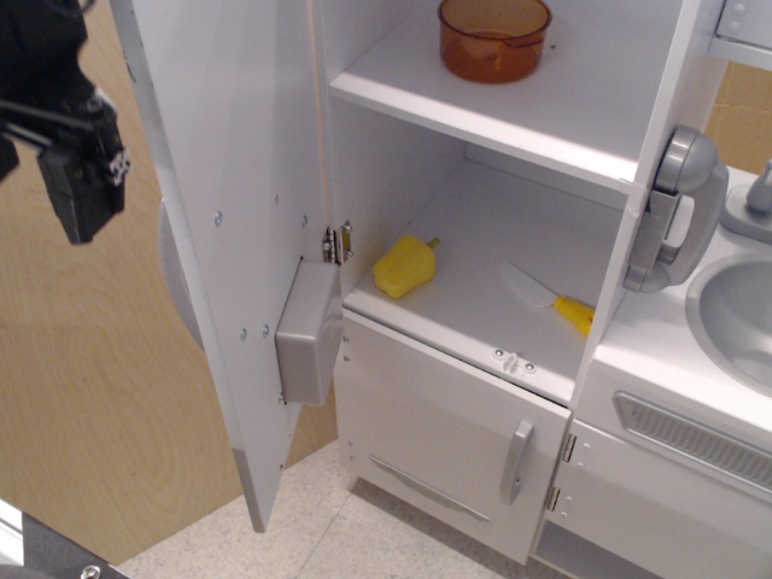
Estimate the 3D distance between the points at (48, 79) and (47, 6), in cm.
2.4
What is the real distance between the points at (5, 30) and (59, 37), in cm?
2.4
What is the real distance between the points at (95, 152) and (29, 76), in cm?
3.3
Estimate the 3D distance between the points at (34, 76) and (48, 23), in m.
0.019
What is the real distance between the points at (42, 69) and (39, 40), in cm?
1.0
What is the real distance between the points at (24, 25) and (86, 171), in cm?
5.0
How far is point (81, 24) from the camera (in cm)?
26.4
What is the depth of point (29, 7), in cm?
24.1
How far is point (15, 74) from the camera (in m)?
0.247
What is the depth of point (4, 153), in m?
0.309
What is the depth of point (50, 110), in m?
0.243
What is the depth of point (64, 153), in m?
0.252
